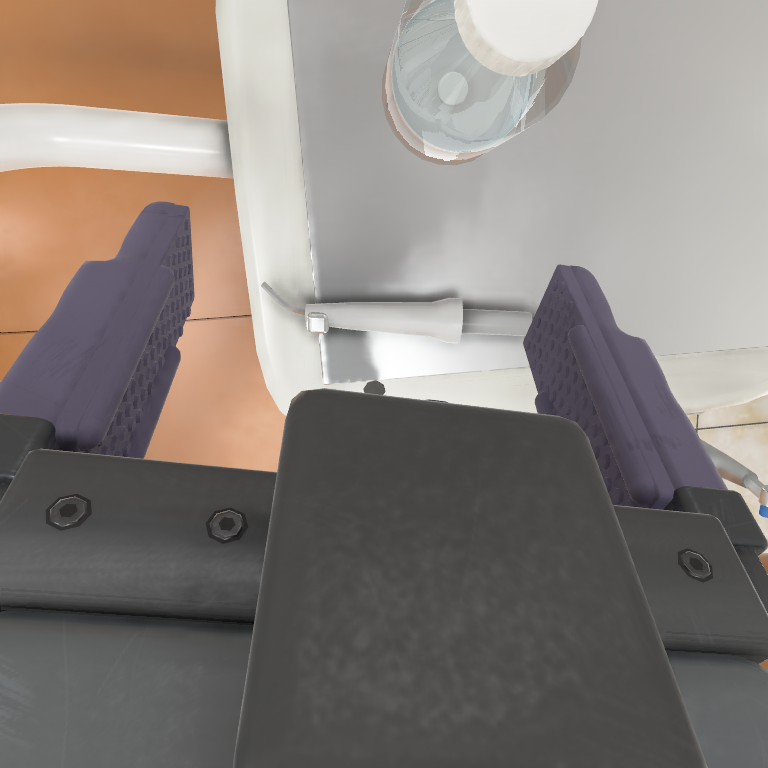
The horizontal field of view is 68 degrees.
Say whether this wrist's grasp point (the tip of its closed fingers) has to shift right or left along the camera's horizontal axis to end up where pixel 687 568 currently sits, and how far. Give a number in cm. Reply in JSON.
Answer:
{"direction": "right", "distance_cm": 4.3}

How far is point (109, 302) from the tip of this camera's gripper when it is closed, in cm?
7.0

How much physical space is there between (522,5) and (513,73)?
21 millimetres

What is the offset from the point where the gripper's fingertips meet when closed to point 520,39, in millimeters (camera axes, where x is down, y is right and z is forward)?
(-80, 46, 24)

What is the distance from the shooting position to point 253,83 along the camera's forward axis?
295mm

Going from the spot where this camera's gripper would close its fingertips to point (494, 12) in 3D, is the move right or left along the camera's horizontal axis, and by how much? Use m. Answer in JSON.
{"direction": "right", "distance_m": 0.037}

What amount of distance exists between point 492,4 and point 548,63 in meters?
0.028

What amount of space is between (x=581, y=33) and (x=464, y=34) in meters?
0.037

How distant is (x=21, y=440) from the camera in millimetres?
81

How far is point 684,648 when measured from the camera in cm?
6.9

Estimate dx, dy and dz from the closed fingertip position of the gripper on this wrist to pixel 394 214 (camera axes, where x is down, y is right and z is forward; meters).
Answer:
(-0.065, 0.009, 0.159)

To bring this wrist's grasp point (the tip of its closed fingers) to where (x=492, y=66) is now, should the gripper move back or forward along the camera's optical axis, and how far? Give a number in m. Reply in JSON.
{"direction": "forward", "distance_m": 0.038}

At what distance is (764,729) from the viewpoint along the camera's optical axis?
0.061 meters

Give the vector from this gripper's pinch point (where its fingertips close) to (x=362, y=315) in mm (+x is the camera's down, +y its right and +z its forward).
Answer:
(-9, -9, 153)

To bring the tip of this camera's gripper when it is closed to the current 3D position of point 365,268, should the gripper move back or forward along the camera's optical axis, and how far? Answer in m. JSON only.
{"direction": "forward", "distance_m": 0.165}

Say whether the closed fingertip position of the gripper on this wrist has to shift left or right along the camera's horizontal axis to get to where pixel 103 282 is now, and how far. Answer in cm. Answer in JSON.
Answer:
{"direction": "left", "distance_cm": 5.1}

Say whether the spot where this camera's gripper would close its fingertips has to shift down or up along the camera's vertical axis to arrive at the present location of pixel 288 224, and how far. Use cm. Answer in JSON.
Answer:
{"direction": "up", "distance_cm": 5.9}

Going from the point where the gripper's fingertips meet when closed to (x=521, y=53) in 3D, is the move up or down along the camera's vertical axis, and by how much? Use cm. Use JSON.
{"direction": "up", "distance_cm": 7.6}

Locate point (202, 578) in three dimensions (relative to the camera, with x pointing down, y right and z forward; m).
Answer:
(0.021, -0.020, 0.063)

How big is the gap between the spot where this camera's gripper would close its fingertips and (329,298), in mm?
170
